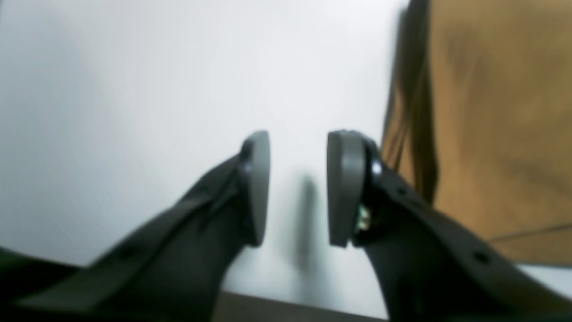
Q1. From this vantage point, how far off is the point at (500, 53)?
A1. 5 in.

Q2. How far from the camera would you say the point at (150, 215) is?
A2. 7 in.

Q3. Depth to the point at (549, 151), please.
A3. 5 in.

